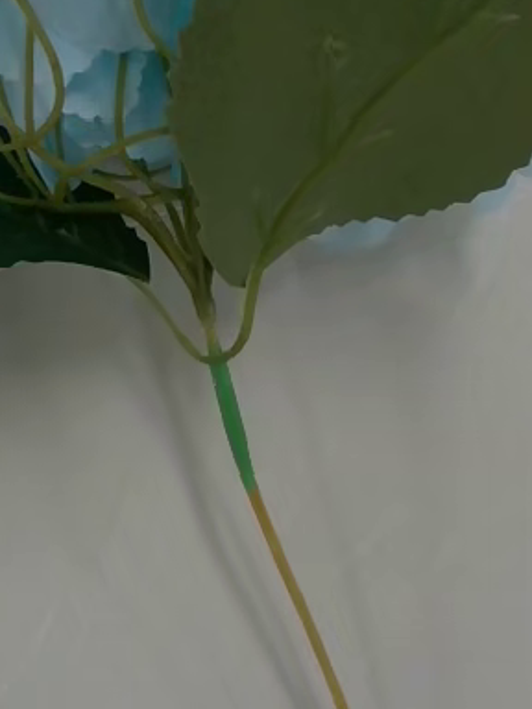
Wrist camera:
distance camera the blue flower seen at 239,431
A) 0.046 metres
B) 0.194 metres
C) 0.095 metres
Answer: B
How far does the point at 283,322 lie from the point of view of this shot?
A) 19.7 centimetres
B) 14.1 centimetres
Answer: A
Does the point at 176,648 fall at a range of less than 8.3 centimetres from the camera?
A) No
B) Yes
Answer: A
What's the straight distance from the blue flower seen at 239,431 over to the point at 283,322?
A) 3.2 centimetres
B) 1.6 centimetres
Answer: A
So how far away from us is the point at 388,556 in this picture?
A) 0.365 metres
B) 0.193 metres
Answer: B
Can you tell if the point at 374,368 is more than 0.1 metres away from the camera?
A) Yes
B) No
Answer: A
